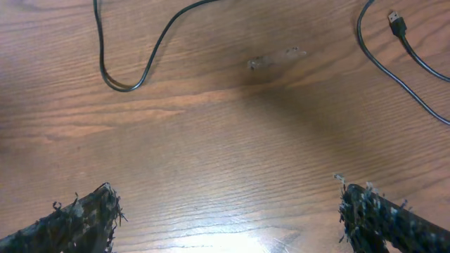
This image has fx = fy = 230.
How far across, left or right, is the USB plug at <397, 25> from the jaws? 229mm to the right
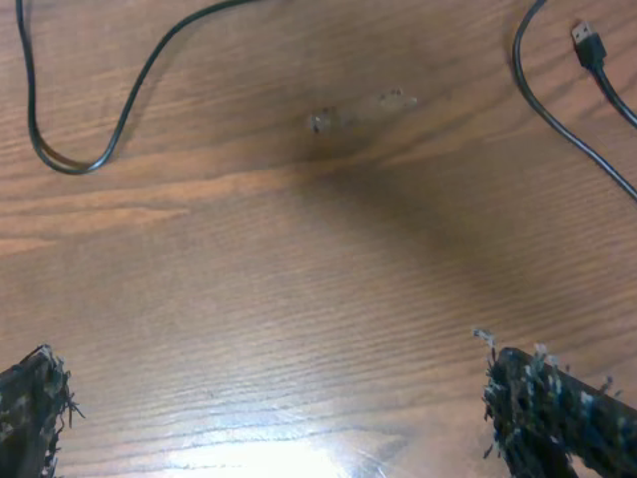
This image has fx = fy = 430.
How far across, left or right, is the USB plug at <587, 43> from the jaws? 226mm to the right
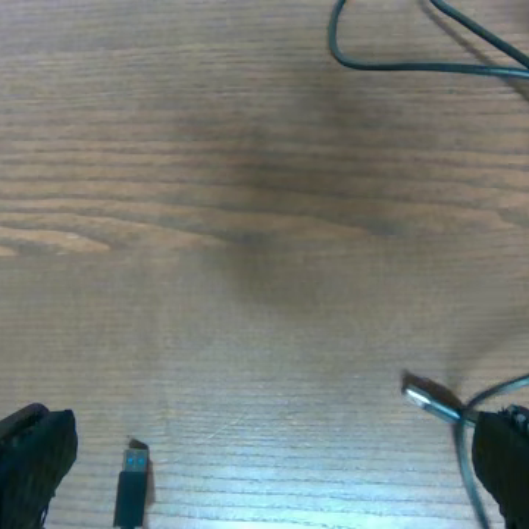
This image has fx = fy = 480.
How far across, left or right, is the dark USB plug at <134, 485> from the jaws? 77mm to the left
